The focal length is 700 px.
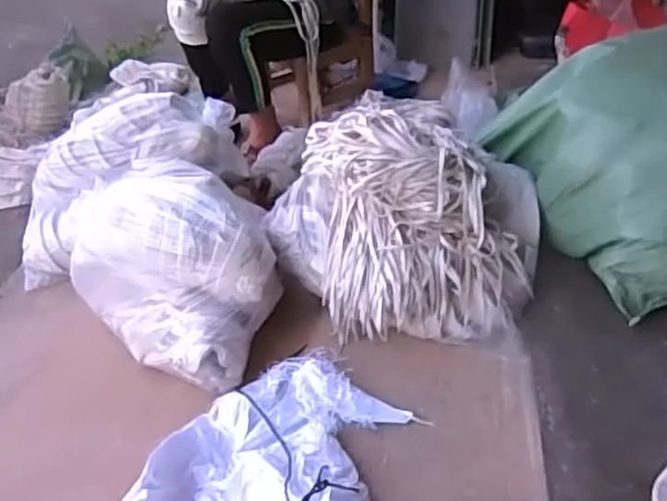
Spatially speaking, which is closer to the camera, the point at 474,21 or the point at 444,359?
the point at 444,359

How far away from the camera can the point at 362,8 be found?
222.7cm

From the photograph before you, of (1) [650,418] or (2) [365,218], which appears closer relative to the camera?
(1) [650,418]

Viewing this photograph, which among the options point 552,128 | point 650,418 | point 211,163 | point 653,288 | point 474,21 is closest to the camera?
point 650,418

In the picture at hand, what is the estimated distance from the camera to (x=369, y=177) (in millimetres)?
1334

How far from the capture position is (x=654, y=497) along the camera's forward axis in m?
0.969

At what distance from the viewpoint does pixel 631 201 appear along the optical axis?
4.327 feet

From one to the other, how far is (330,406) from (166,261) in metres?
0.410

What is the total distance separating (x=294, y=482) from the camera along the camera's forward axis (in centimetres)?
101.0

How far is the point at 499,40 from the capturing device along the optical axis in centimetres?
273.9

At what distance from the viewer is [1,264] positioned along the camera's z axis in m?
1.888

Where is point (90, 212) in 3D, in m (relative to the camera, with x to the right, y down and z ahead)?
(-0.508, -0.080, 1.463)

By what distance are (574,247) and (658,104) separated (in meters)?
0.316

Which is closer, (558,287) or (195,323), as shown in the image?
(195,323)

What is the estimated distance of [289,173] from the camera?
1.838 metres

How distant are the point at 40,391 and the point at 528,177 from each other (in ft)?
3.583

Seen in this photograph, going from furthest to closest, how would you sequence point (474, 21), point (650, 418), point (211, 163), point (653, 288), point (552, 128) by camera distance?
point (474, 21)
point (211, 163)
point (552, 128)
point (653, 288)
point (650, 418)

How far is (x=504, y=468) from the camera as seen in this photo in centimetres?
109.7

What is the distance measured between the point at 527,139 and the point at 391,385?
2.161 feet

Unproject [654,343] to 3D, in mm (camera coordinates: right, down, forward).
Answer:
(615, 178, 1339)

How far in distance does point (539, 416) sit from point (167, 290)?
0.704 m

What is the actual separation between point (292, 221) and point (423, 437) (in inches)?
19.82

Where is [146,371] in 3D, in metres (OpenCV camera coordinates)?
(-0.384, 0.247, 1.434)
